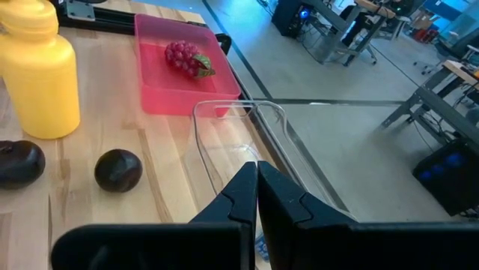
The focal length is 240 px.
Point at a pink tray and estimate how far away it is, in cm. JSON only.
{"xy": [174, 92], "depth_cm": 41.5}
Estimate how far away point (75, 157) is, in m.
0.34
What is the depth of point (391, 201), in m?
1.90
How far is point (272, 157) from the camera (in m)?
0.49
